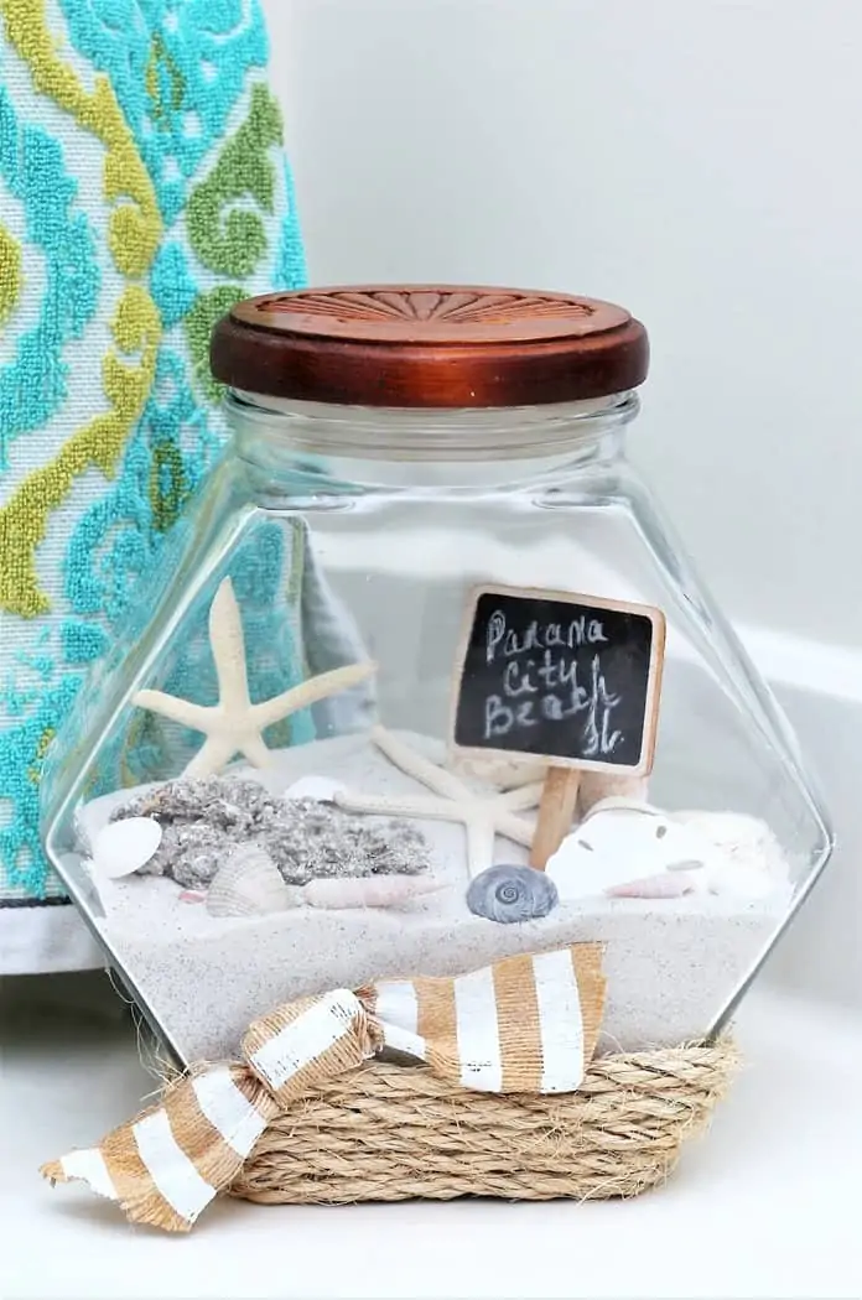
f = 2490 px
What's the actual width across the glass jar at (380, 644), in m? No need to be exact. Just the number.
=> 0.18
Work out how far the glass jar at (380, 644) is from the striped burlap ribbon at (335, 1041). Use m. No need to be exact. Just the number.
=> 0.10
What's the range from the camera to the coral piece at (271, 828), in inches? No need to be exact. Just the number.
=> 25
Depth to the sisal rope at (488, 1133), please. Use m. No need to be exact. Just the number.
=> 0.64
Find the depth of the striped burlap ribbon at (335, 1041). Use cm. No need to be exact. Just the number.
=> 62
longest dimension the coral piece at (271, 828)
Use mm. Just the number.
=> 80
